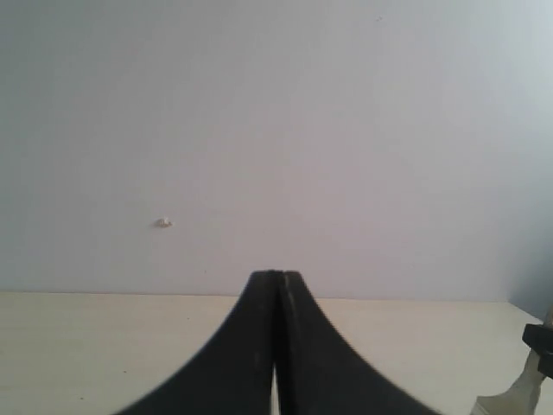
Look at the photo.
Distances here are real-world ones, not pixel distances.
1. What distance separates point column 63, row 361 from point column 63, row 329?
Roughly 7.1 centimeters in a straight line.
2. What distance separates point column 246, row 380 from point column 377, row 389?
Roughly 2.0 centimeters in a straight line.
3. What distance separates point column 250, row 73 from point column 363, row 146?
Roughly 21.9 centimeters in a straight line.
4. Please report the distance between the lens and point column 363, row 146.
It's about 69.8 centimeters away.
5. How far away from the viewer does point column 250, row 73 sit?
Roughly 62.8 centimeters.
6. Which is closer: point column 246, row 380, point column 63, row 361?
The closer one is point column 246, row 380.
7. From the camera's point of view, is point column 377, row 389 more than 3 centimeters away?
Yes
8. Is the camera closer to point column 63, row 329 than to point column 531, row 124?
Yes
